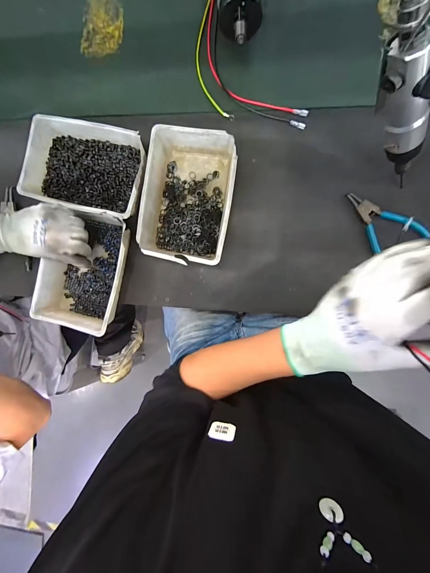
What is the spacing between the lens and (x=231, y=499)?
0.617ft

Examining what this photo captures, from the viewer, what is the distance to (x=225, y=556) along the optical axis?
15.8 centimetres

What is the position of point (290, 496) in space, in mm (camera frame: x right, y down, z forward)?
(61, 168, 193)

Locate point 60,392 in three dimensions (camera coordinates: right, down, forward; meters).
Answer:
(-0.494, 0.339, 0.773)

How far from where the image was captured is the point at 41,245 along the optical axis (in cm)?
35.9

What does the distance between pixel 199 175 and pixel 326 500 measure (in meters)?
0.45

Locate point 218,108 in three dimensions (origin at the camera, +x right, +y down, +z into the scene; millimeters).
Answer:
(6, -310, 421)

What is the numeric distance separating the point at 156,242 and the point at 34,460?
1653 millimetres

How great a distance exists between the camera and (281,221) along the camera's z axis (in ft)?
1.35

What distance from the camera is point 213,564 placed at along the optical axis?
155 millimetres

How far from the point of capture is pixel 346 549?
6.51 inches

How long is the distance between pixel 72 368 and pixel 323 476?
2.743 ft

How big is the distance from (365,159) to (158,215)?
1.175ft

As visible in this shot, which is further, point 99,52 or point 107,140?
point 99,52

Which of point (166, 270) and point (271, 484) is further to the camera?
point (166, 270)

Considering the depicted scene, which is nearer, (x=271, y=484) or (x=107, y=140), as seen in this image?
(x=271, y=484)

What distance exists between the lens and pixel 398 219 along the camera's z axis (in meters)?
0.38

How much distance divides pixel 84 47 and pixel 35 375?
27.69 inches

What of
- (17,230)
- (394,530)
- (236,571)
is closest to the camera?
(236,571)

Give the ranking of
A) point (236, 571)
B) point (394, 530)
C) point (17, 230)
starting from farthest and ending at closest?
1. point (17, 230)
2. point (394, 530)
3. point (236, 571)

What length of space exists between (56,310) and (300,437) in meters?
0.46

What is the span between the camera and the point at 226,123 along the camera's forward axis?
424mm

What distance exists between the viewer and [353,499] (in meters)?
0.20
